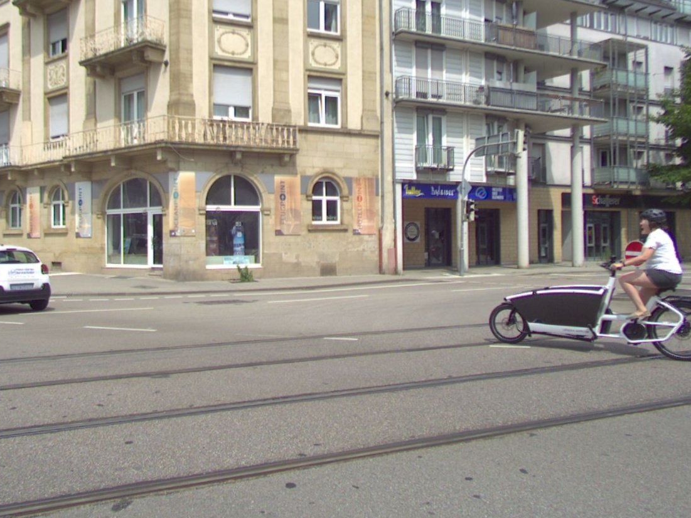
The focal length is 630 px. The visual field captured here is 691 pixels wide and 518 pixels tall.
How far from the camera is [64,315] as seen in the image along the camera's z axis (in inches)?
477

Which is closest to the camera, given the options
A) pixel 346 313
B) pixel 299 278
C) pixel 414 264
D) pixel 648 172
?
pixel 346 313

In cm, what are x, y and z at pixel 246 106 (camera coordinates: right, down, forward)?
(-374, -556, 2307)

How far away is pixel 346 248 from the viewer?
2488 cm

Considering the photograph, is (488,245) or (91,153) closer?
(91,153)

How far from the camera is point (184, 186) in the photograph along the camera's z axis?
69.3 ft

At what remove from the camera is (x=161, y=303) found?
1556 cm

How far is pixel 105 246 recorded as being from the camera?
77.9 feet

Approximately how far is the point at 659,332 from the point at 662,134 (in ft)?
129

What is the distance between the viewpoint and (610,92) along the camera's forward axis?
3881 centimetres

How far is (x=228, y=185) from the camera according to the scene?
26.7m

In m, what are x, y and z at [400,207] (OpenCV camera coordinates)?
(2.21, -2.09, 26.56)

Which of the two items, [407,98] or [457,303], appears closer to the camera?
[457,303]

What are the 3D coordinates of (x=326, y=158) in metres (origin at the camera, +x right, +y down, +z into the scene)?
(-0.76, -3.76, 24.24)

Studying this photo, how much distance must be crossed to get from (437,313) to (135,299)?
8.90m

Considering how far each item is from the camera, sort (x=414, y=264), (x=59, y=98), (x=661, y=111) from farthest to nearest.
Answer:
1. (x=661, y=111)
2. (x=414, y=264)
3. (x=59, y=98)

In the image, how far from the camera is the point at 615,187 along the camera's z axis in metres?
38.4

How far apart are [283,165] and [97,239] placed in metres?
7.90

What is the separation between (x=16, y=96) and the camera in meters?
26.6

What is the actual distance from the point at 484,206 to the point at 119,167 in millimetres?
19768

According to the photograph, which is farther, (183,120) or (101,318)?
(183,120)

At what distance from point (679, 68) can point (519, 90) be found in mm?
13851

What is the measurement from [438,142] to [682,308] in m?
20.6
